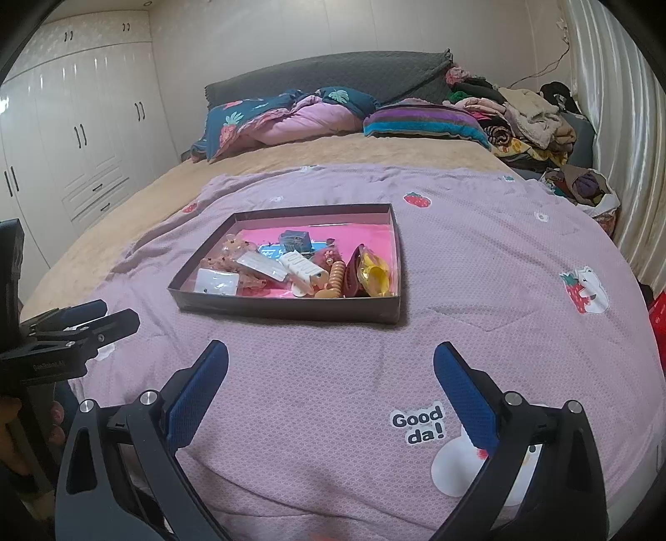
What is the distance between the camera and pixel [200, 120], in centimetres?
209
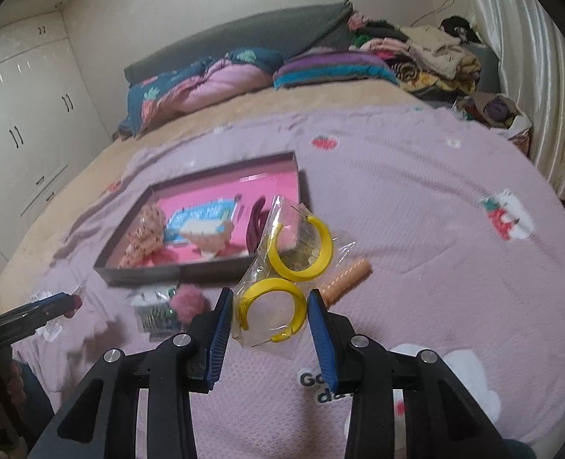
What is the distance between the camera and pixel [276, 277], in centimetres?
12
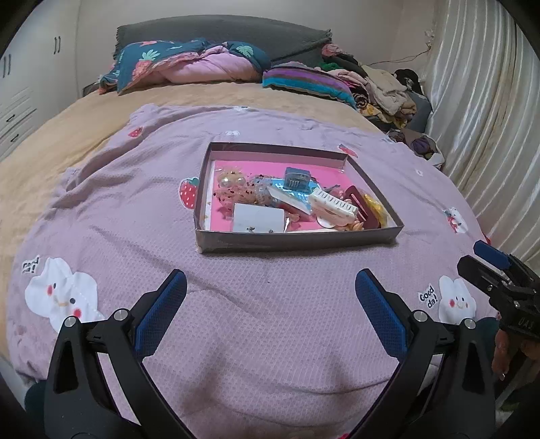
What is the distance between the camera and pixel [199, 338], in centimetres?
17
